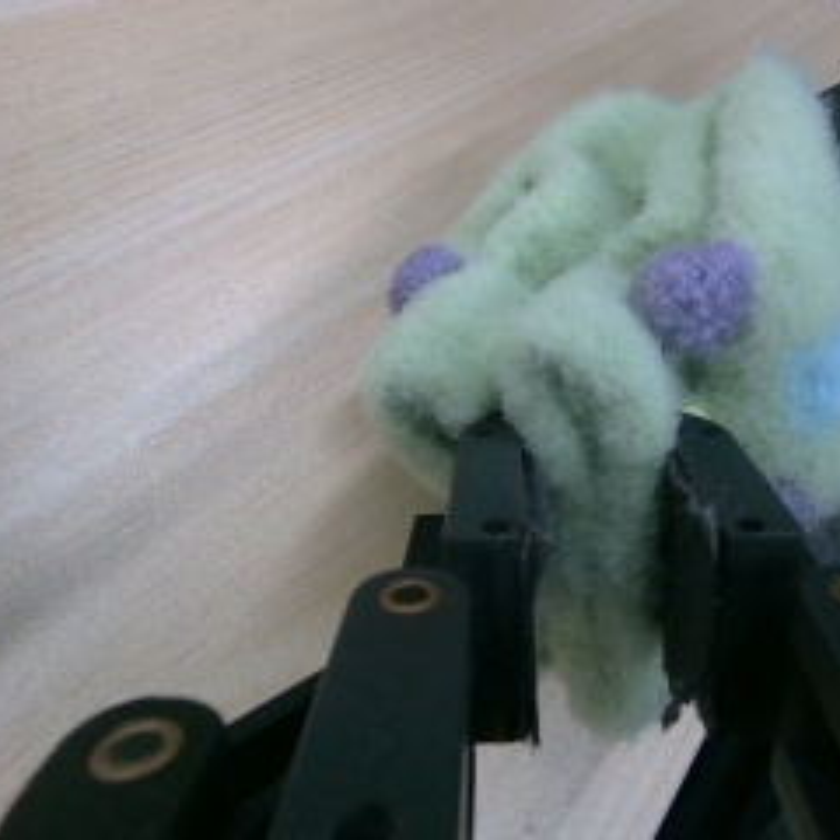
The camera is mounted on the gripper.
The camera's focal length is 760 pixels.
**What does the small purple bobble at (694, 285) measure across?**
around 1.4 cm

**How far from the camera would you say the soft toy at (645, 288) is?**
around 9.0 cm

